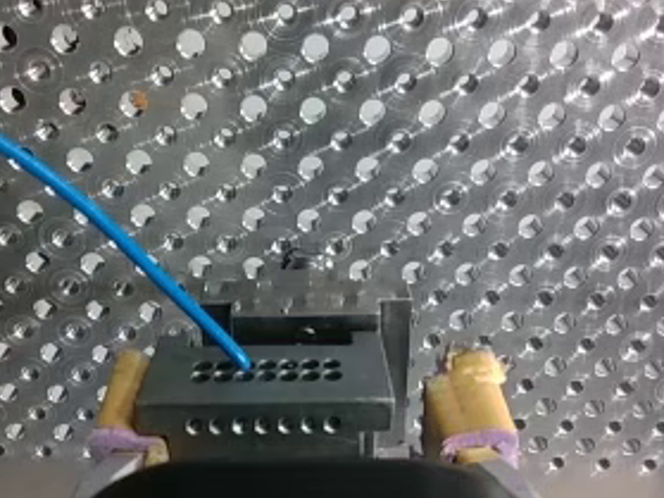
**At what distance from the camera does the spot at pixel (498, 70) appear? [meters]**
0.247

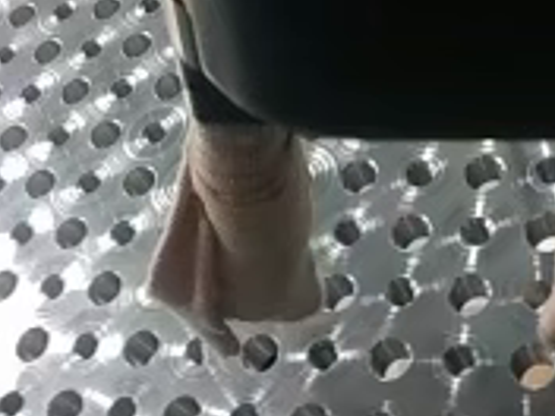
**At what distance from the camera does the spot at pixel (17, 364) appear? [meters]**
0.218

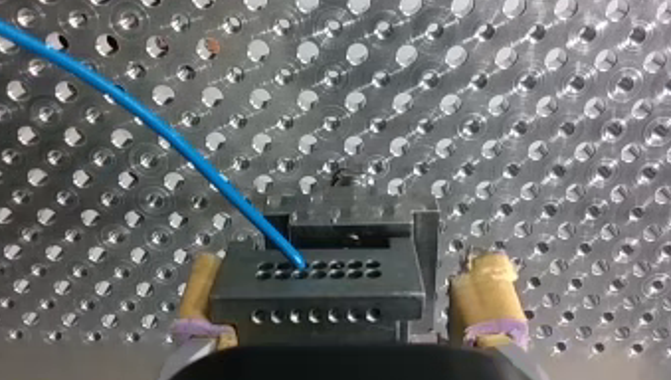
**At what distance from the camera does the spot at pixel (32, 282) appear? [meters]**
0.298

